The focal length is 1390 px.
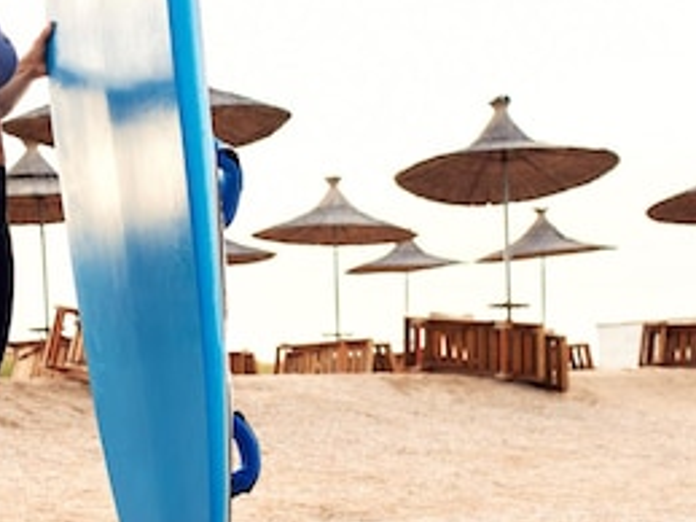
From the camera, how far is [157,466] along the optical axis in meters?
2.64

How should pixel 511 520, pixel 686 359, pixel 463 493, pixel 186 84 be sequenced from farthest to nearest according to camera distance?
pixel 686 359
pixel 463 493
pixel 511 520
pixel 186 84

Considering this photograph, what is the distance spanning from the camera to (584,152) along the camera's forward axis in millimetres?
14064

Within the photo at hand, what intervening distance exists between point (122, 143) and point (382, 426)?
825 cm

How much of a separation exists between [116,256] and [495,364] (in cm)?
1090

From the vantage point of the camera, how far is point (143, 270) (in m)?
2.52

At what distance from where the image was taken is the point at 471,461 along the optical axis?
9886 millimetres

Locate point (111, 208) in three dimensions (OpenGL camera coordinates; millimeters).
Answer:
(-473, 105, -2752)

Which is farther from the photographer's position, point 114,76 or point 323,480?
point 323,480

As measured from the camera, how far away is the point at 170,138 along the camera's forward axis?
2249 mm

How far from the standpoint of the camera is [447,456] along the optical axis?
32.7 ft

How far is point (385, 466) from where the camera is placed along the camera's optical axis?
30.7 ft

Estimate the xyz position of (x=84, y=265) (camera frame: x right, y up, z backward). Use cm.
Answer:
(-58, -1, -305)

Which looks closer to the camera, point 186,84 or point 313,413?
point 186,84

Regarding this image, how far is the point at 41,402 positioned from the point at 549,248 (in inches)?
447

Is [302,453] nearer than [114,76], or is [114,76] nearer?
[114,76]

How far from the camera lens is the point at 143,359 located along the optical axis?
2604mm

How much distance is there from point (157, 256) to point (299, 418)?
8.09 m

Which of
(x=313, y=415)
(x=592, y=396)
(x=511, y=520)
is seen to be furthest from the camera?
(x=592, y=396)

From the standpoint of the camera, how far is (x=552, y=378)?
13352mm

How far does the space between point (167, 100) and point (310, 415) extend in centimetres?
843

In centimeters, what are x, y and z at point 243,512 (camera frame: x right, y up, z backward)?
(-58, -138, -761)

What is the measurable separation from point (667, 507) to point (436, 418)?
380 centimetres
